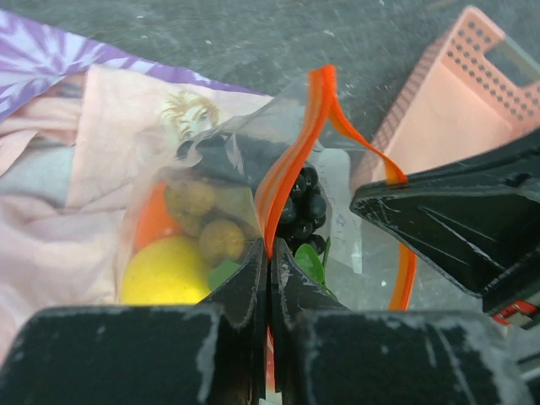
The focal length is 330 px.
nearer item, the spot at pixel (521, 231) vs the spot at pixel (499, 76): the spot at pixel (521, 231)
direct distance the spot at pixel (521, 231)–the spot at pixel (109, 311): 6.7 inches
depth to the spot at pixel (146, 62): 14.4 inches
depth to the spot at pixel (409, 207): 6.6 inches
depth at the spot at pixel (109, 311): 1.3 inches
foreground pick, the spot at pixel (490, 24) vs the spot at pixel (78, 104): the spot at pixel (78, 104)
